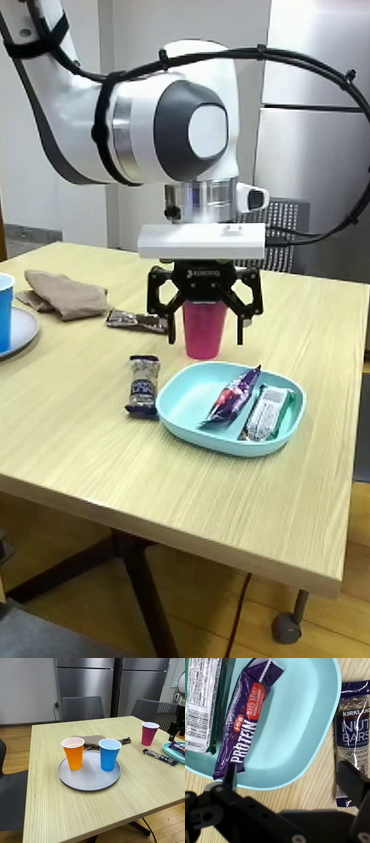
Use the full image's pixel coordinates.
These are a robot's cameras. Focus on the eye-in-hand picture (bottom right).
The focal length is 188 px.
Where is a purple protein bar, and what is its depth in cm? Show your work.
Position in the image: (243, 727)
Edges: (226, 713), (256, 724)
Size in the image = √((256 − 226)² + (724 − 713)²) = 32 px
True size ≈ 3.4 cm
Distance = focal length × true size / size in the image = 188 × 3.4 / 32 = 20.0 cm
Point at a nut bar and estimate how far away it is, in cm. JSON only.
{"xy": [354, 727], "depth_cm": 21.3}
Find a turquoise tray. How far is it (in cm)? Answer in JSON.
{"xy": [291, 734], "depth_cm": 23.9}
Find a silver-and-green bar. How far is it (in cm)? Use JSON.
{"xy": [199, 709], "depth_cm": 20.1}
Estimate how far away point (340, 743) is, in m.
0.228
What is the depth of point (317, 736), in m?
0.212
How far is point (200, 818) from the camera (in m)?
0.100
